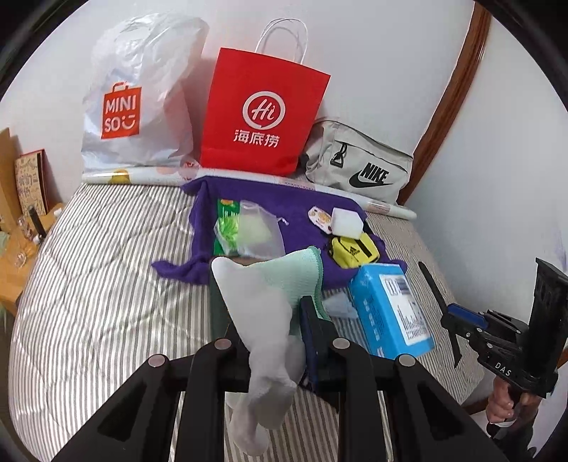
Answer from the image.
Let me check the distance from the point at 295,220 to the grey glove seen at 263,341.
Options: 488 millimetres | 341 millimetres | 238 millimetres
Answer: 341 millimetres
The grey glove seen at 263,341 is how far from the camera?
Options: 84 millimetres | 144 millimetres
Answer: 84 millimetres
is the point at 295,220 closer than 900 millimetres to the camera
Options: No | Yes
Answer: Yes
